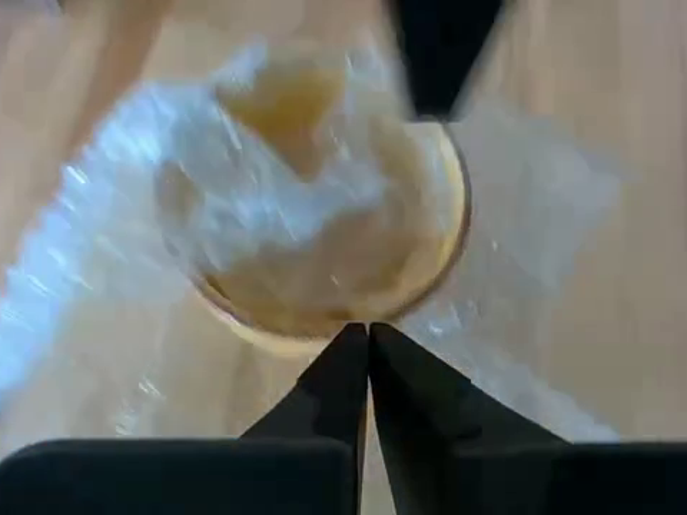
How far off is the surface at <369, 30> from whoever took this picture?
around 11.1 in

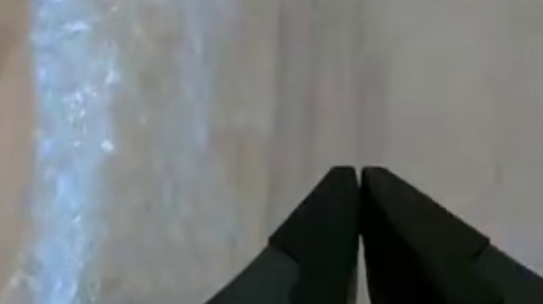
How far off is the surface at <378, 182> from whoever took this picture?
around 3.8 in

